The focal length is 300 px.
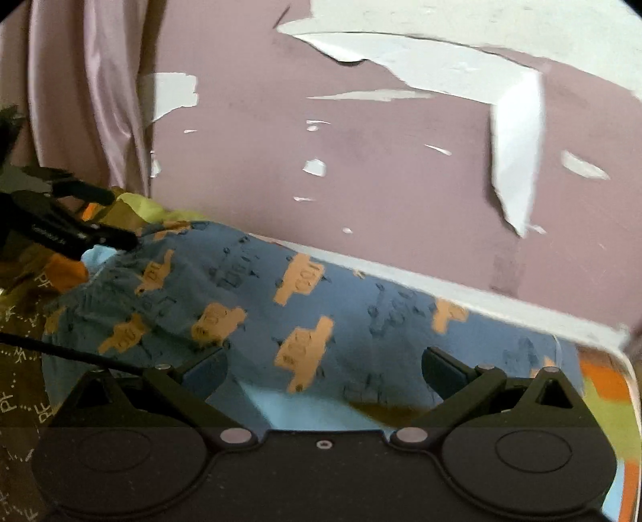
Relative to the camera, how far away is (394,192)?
1.141 ft

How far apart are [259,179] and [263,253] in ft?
0.374

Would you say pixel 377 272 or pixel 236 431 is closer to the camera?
pixel 236 431

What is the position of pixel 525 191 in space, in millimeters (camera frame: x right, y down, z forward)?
(226, -95, 274)

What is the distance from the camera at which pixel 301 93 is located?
1.015 feet

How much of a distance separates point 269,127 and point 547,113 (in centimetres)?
33.7

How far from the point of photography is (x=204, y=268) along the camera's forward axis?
1.132 feet

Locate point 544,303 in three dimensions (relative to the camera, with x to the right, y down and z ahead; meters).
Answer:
(0.316, 0.039, 0.346)

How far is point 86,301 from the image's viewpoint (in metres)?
0.297

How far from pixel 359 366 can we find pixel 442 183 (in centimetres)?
22.3

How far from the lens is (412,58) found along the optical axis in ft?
0.793

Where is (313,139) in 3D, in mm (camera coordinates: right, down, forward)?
(-15, -168, 343)

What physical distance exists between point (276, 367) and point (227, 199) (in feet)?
0.966

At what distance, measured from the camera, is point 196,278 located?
32.5 cm

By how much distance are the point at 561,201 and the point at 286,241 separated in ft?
1.281

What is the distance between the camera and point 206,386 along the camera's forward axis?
103mm

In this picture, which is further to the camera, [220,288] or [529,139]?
[220,288]

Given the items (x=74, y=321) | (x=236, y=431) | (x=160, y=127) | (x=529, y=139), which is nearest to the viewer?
(x=236, y=431)

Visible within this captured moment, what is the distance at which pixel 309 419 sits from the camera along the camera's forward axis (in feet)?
0.790

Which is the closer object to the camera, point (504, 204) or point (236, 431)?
point (236, 431)

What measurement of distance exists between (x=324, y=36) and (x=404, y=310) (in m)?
0.328

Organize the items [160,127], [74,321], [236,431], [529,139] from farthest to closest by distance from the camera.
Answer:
[160,127]
[74,321]
[529,139]
[236,431]

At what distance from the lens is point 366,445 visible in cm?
5.2
